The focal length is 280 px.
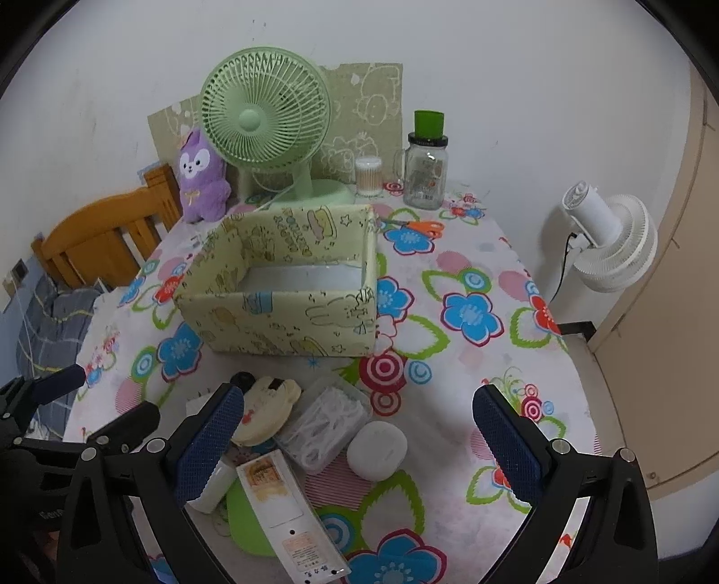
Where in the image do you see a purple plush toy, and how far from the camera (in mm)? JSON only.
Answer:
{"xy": [200, 178], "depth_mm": 467}

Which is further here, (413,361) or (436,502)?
(413,361)

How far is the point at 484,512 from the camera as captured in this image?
0.173 metres

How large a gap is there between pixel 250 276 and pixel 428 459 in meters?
0.324

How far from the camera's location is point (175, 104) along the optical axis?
40.1cm

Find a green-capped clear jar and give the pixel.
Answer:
(426, 173)

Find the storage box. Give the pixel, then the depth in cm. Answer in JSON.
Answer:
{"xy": [288, 315], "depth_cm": 23.4}

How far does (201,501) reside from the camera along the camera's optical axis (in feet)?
0.560

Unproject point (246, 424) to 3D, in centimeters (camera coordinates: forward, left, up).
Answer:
(21.7, 9.9, -10.4)

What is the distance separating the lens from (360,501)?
19.4 centimetres

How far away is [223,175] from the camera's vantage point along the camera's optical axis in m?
0.502

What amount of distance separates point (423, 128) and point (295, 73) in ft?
0.760

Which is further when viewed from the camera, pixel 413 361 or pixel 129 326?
pixel 129 326

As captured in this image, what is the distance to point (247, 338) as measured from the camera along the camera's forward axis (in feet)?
0.877

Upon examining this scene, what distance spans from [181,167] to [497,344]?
67.6 centimetres

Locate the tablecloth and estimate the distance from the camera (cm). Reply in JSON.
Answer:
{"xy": [454, 270], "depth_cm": 37.7}

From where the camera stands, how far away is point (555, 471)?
0.053 metres

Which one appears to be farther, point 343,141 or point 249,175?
point 249,175

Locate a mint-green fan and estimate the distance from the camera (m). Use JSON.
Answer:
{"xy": [265, 121], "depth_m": 0.303}

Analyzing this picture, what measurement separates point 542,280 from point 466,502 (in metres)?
0.897

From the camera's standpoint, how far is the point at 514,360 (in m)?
0.273

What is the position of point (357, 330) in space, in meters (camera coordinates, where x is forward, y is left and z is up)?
(0.251, 0.000, -0.021)
